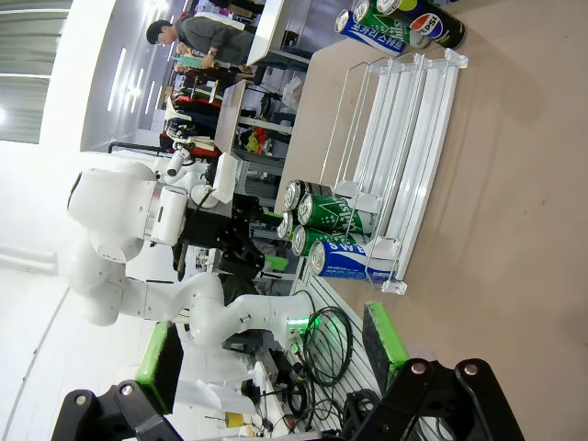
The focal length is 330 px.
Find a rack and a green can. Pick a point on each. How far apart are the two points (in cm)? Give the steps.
Rack: pixel (397, 129), depth ≈ 55.3 cm
Green can: pixel (323, 213), depth ≈ 53.0 cm
Gap in the image plane ≈ 20.3 cm
Depth gap = 55.3 - 53.0 = 2.3 cm
Distance = √(gap in the image plane² + depth gap²) = √(20.3² + 2.3²) = 20.4 cm
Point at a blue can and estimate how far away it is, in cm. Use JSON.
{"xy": [345, 25], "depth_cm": 51.6}
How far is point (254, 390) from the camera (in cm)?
124.1
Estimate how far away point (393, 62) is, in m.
0.548
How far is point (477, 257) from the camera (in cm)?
37.8
